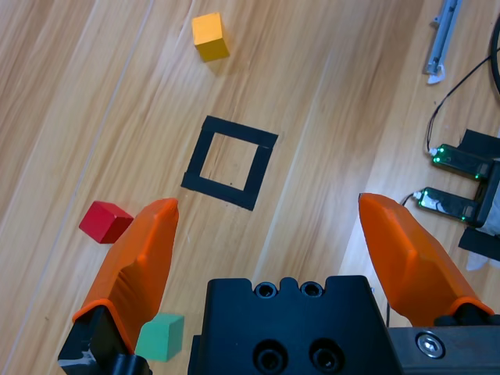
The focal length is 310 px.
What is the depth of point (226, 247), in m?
0.380
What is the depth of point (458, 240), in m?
0.327
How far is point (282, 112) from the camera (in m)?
0.393
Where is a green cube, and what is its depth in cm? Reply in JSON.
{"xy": [160, 337], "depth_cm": 33.7}
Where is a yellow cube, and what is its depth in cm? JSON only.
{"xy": [208, 31], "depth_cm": 39.0}
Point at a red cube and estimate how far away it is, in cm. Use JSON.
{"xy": [105, 223], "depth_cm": 37.6}
